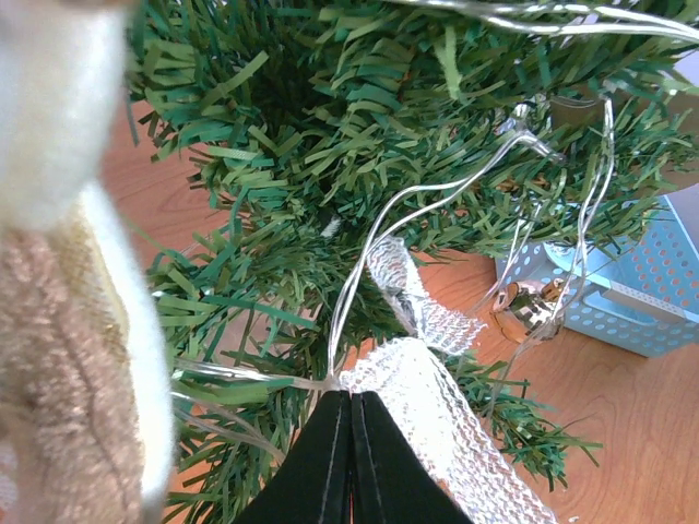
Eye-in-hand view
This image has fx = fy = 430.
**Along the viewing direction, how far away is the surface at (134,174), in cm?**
37.9 cm

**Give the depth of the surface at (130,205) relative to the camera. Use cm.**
35.6 cm

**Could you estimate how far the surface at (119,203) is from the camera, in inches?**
13.9 in

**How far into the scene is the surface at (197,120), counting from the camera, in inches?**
3.5 in

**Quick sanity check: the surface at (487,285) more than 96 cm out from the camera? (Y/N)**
N

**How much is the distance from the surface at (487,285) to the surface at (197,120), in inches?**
15.7 in

